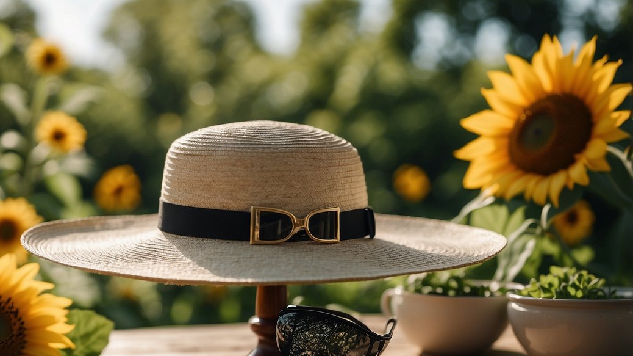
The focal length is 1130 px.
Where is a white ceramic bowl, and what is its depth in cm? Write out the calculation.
Pixel: (446, 320)
Edges: (382, 309), (504, 327)
Size in pixels = sqrt((504 - 382)^2 + (327 - 309)^2) = 123 px
Real size: about 13.0 cm
Distance from the camera = focal length * real size / size in pixels = 1130 * 13.0 / 123 = 119.4 cm
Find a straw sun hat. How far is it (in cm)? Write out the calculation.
Pixel: (225, 214)
Edges: (22, 236), (503, 236)
Size in pixels = 503 - 22 = 481 px
Real size: about 43.4 cm
Distance from the camera = focal length * real size / size in pixels = 1130 * 43.4 / 481 = 102.0 cm
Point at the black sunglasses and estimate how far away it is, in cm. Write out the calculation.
Pixel: (329, 342)
Edges: (275, 331), (380, 351)
Size in pixels = sqrt((380 - 275)^2 + (351 - 331)^2) = 107 px
Real size: about 9.6 cm
Distance from the camera = focal length * real size / size in pixels = 1130 * 9.6 / 107 = 101.4 cm
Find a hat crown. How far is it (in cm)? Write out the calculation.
Pixel: (263, 168)
Edges: (165, 165), (362, 171)
Size in pixels = sqrt((362 - 165)^2 + (171 - 165)^2) = 197 px
Real size: about 17.8 cm
Distance from the camera = focal length * real size / size in pixels = 1130 * 17.8 / 197 = 102.1 cm
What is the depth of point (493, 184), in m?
1.194
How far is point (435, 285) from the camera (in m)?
1.213
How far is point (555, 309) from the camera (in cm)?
106.9
